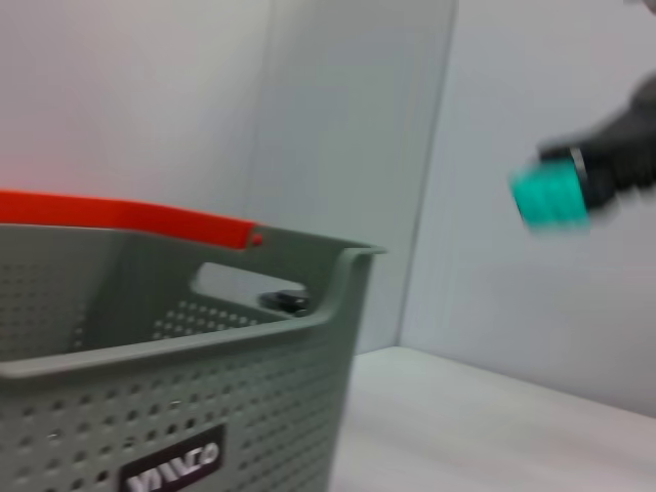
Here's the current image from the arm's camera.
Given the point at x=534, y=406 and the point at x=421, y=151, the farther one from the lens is the point at x=421, y=151.
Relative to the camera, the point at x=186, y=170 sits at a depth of 0.57 metres.
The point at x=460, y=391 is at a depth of 0.79 metres.
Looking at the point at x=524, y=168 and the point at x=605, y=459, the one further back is the point at x=524, y=168.
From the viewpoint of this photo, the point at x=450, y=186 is 0.93 metres away.
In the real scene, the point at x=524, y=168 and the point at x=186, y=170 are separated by 0.52 metres, point to point.
